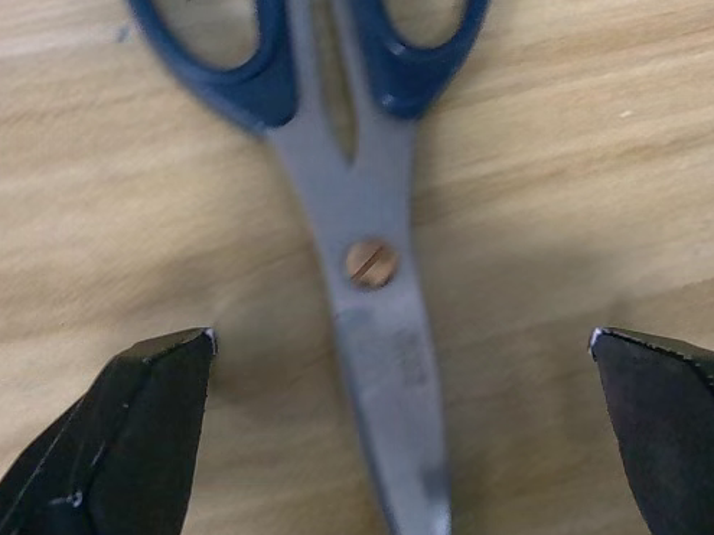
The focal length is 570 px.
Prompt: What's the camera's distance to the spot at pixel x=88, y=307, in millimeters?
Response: 107 millimetres

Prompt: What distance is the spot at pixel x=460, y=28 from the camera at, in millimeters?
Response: 119 millimetres

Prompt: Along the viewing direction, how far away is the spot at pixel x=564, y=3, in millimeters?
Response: 129 millimetres

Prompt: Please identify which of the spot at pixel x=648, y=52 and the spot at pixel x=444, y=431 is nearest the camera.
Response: the spot at pixel x=444, y=431

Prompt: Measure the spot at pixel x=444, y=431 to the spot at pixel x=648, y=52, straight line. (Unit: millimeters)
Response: 96 millimetres

